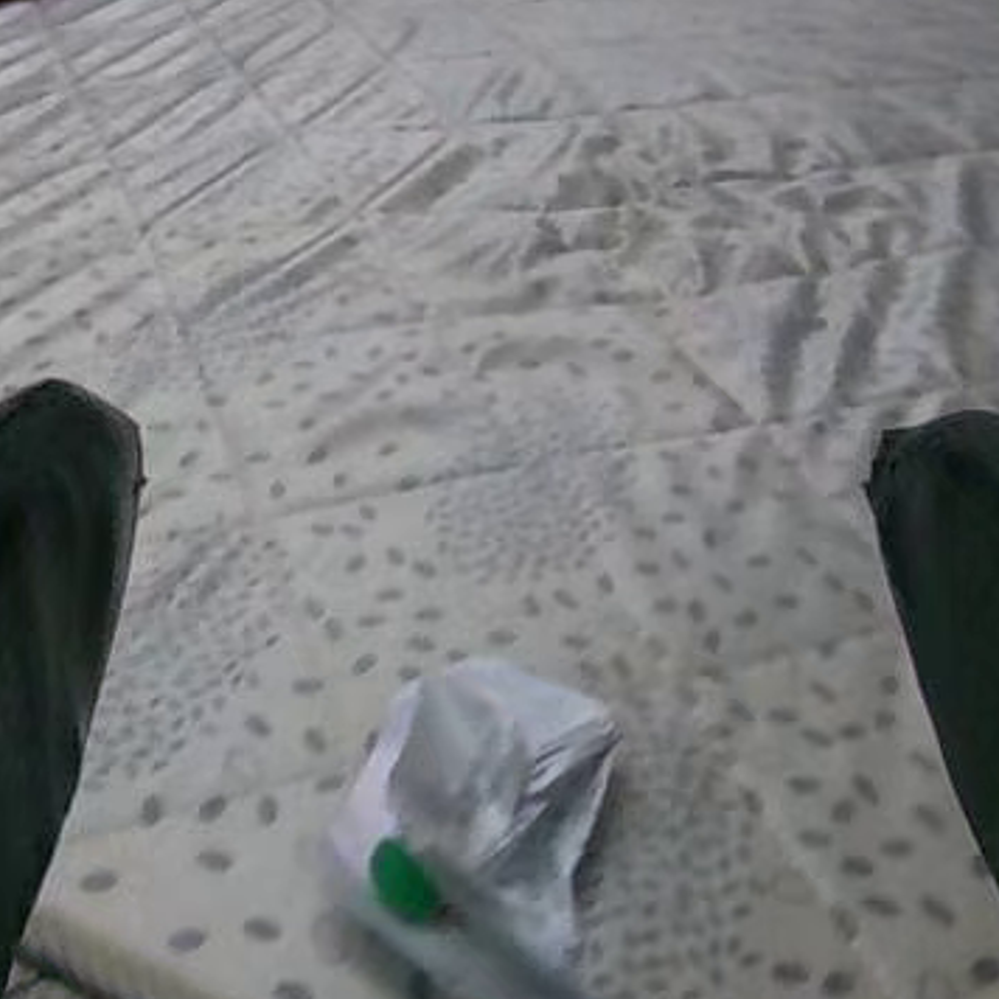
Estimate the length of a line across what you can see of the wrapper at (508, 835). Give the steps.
Real span ~ 7.9 cm
Endpoints: (443, 991), (571, 689)
Span in pixels = sqrt((571 - 443)**2 + (991 - 689)**2) = 328 px
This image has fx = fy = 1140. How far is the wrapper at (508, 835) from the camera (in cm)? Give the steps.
Distance = focal length * real span / span in pixels = 1140 * 7.9 / 328 = 27.5 cm
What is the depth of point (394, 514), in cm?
37.8
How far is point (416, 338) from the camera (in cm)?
46.3
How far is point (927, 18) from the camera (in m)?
0.838
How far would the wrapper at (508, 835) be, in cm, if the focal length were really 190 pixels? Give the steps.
Distance = focal length * real span / span in pixels = 190 * 7.9 / 328 = 4.6 cm
